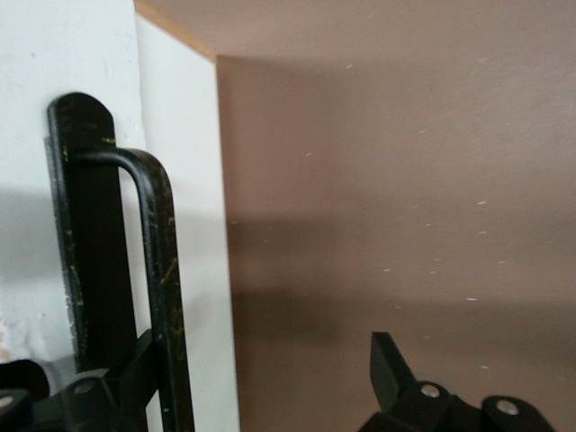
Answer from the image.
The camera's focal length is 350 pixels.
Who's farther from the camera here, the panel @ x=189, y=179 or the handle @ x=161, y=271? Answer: The panel
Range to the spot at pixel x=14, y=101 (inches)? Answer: 4.6 inches
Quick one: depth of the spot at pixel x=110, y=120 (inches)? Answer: 5.9 inches
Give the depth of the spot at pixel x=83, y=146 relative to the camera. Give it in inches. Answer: 5.3 inches
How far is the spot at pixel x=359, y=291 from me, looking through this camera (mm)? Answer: 275 millimeters
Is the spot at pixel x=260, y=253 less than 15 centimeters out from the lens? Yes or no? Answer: No
